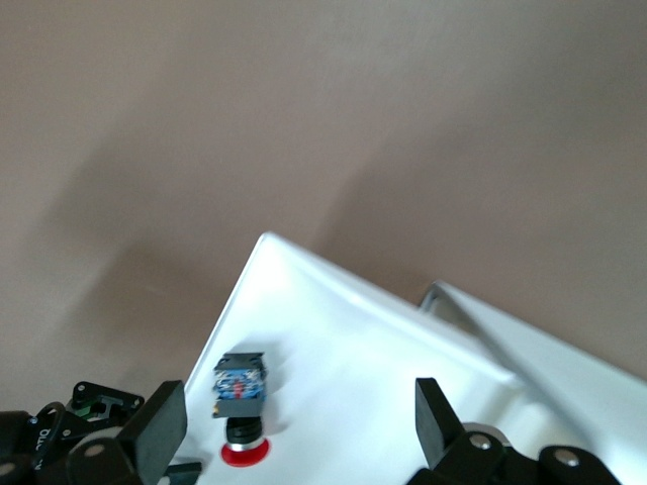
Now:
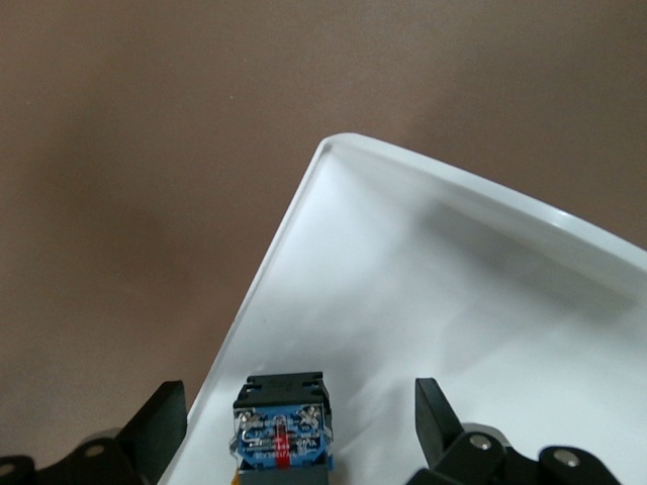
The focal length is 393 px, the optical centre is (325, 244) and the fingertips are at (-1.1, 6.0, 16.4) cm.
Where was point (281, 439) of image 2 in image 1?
[237, 385]
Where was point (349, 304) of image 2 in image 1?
[279, 318]
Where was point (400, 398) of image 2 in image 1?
[307, 367]
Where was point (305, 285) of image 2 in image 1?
[257, 306]
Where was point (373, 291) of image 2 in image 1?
[292, 313]
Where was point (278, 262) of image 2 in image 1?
[239, 297]
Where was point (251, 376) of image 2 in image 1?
[225, 353]
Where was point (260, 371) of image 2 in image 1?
[229, 351]
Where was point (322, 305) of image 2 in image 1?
[267, 317]
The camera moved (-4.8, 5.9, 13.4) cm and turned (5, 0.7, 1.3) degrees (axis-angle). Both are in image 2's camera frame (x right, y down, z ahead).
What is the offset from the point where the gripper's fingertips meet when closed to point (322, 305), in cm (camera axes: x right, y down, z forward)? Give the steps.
In image 1: (267, 317)
Lens distortion: small
With the camera's turn undone = (267, 317) rotated by (-5, -0.7, -1.3) degrees = (263, 355)
Disparity in x = 263 − 322 = -59 px
Pixels from centre = 263 − 325 = -62 px
Depth = (focal length × move right − pixels from centre × move ahead) / disparity = (393 × (-4.8) − (-62) × 13.4) / (-59) = (-1886.4 − (-830.8)) / (-59) = -1055.6 / (-59) = 17.9 cm
Right of the camera = (x − centre x) × depth / focal length = (322 − 325) × 17.9 / 393 = -0.1 cm
Down from the camera = (y − centre y) × depth / focal length = (305 − 244) × 17.9 / 393 = 2.8 cm
Offset = (right, down, depth) − fingertips = (-0.1, 2.8, 17.9) − (-1.1, 6.0, 16.4) = (1.0, -3.2, 1.5) cm
Would closing now pinch that exact spot? no
